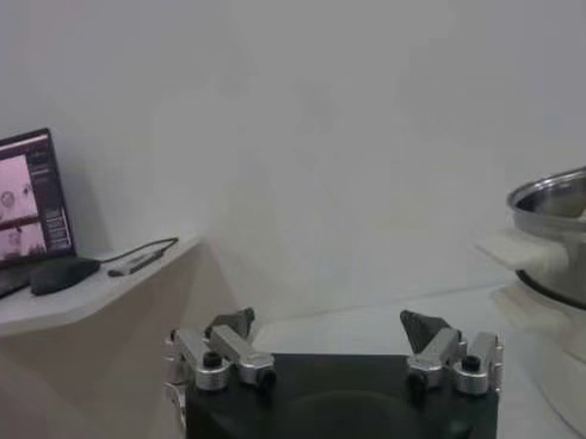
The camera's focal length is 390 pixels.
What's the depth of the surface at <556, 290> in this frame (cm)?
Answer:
32.6 cm
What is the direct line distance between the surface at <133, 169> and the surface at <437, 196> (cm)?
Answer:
58.1 cm
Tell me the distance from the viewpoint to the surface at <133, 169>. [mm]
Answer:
786 mm
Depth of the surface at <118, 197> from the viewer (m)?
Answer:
0.805 m
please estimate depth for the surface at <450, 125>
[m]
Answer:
0.654 m
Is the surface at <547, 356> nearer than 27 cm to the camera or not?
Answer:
no
